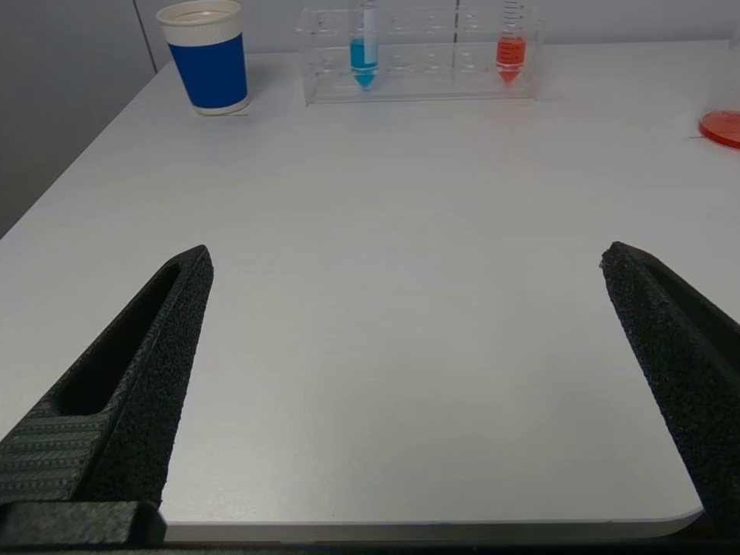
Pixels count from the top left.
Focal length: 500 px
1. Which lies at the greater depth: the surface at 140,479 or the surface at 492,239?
It's the surface at 492,239.
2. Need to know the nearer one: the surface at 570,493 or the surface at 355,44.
The closer one is the surface at 570,493.
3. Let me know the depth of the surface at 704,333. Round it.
Its depth is about 0.09 metres.
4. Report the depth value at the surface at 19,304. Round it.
Close to 0.31 metres.
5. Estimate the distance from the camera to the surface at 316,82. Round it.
The depth is 0.52 metres.
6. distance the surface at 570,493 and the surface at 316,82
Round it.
Around 0.46 metres, point to point.
